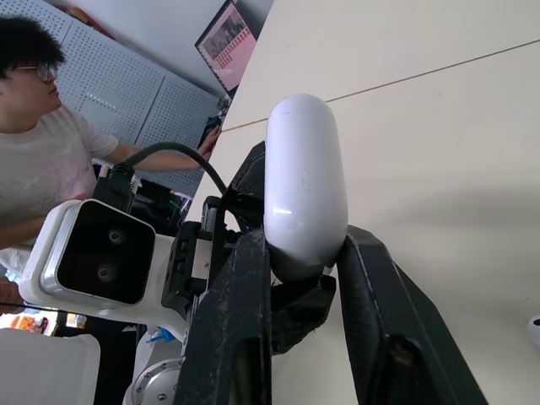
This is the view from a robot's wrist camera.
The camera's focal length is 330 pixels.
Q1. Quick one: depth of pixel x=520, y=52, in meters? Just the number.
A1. 0.217

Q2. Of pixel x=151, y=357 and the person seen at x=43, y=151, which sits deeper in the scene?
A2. person seen at x=43, y=151

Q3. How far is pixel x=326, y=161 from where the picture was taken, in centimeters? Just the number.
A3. 8.4

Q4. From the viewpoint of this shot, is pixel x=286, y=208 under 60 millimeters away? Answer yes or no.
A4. No

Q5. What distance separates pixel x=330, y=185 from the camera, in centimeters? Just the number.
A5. 8.1

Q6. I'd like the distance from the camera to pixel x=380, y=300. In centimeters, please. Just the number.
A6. 6.3

